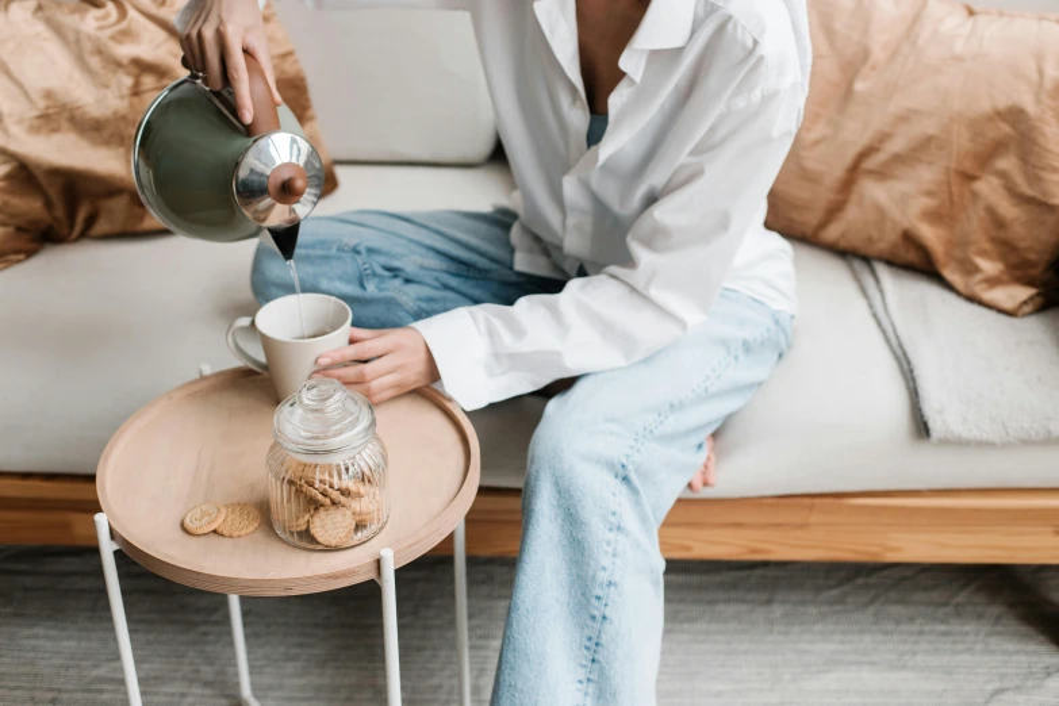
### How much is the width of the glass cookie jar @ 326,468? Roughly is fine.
0.1 m.

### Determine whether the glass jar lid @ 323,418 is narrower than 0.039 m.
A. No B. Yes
A. No

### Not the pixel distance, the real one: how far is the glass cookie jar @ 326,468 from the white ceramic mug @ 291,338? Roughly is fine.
0.2 m.

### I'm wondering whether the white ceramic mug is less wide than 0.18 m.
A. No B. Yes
B. Yes

